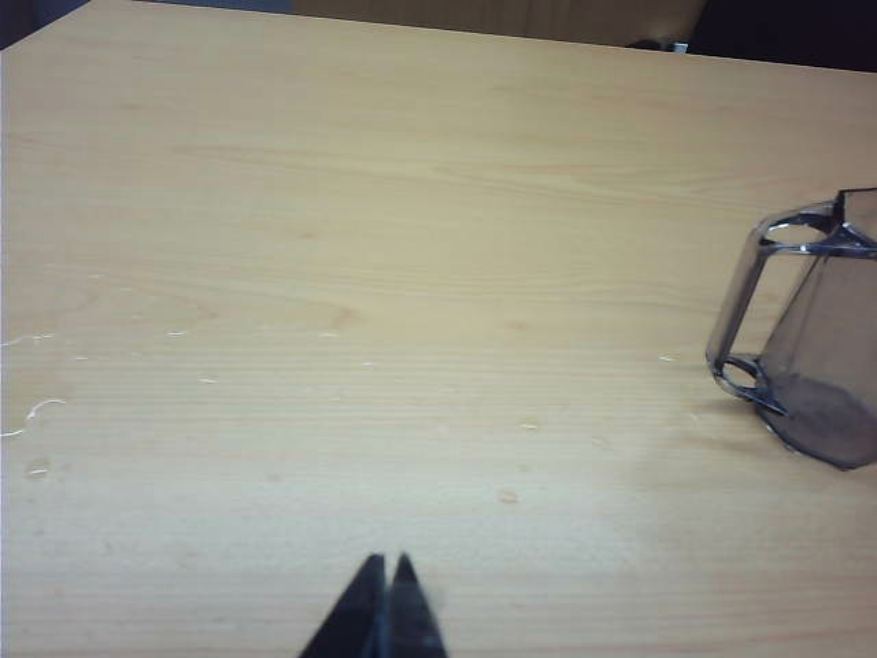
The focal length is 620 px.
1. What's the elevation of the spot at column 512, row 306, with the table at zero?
0.0 inches
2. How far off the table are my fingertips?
4.5 inches
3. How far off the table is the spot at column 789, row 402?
0.9 inches
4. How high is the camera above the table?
8.1 inches
